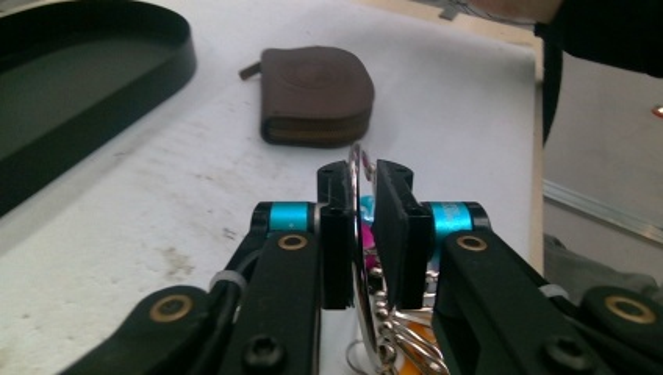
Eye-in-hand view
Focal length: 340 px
What distance is the point at [78, 19] from the camera at? Reply in plain English. The estimated depth of the point at [78, 19] from the camera is 321 millimeters.
how far the point at [78, 19] from the point at [577, 86]
Reply in plain English. The point at [577, 86] lies at a distance from the point at [78, 19] of about 1994 millimeters.
Camera distance of the point at [577, 86]? Reply in plain English. Looking through the camera, the point at [577, 86] is about 1651 millimeters away.
